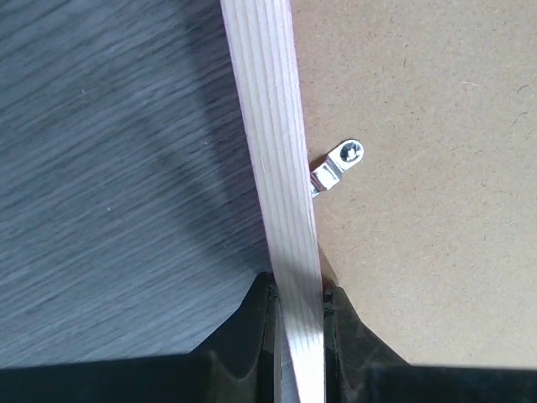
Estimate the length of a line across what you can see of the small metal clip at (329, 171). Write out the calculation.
Physical size ≈ 2.0 cm
Edge pixels: (312, 190), (358, 141)
Size in the image = sqrt((358 - 312)^2 + (190 - 141)^2) = 67 px
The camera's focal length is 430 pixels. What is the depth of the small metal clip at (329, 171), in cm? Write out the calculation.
Depth = focal length * physical size / size in the image = 430 * 2.0 / 67 = 12.8 cm
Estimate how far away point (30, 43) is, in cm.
9.9
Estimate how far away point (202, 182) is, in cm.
12.8
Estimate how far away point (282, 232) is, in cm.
13.7
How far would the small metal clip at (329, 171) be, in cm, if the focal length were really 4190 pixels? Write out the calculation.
Depth = focal length * physical size / size in the image = 4190 * 2.0 / 67 = 125.1 cm
